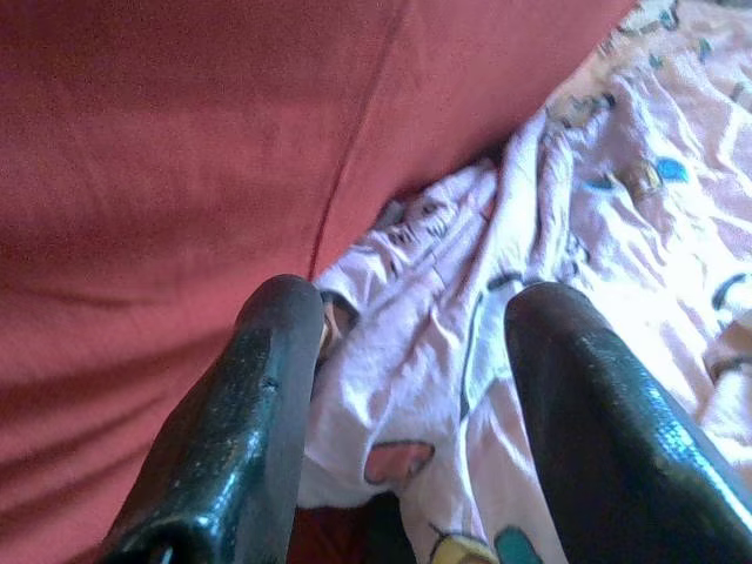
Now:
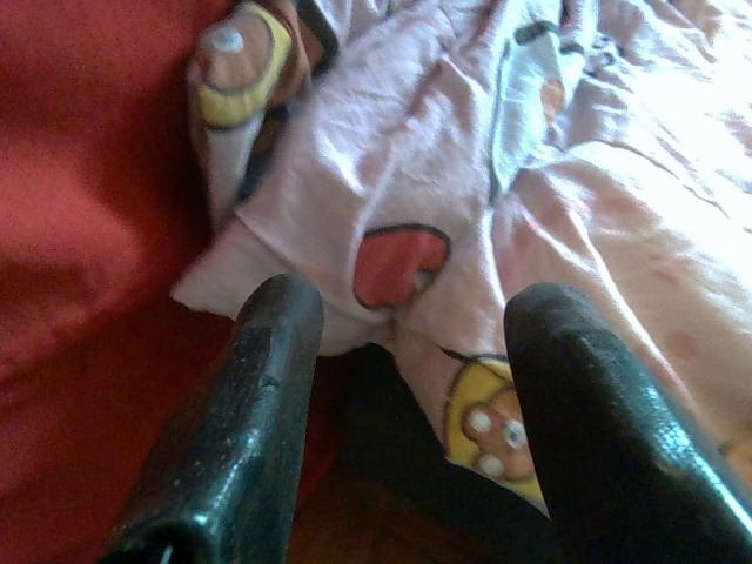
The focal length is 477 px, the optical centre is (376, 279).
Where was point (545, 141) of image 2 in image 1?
hidden
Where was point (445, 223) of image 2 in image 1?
[429, 438]
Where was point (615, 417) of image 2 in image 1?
on the gripper
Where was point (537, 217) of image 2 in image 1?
[500, 423]
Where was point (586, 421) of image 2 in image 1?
on the gripper
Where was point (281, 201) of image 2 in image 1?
[317, 429]
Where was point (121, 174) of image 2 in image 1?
hidden
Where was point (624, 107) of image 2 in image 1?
hidden
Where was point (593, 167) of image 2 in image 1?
hidden
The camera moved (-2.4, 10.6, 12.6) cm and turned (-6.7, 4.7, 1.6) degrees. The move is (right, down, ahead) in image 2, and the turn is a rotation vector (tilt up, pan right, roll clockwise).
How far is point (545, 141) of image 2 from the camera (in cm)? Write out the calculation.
Same point in image 1: hidden, so can't triangulate
Estimated depth ≈ 32.1 cm
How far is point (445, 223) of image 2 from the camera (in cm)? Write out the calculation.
Same point in image 1: (429, 438)
Lens distortion: small
Without the rotation = (429, 438) rotated by (6.7, -4.7, -1.6) degrees = (392, 376)
Shift in y = 376 − 223 = 153 px
Pixels from centre = 376 − 279 = 97 px
Depth = (focal length × move down − pixels from centre × move ahead) ÷ shift = (477 × 10.6 − 97 × 12.6) ÷ 153 = (5056.2 − 1222.2) ÷ 153 = 3834 ÷ 153 = 25.1 cm
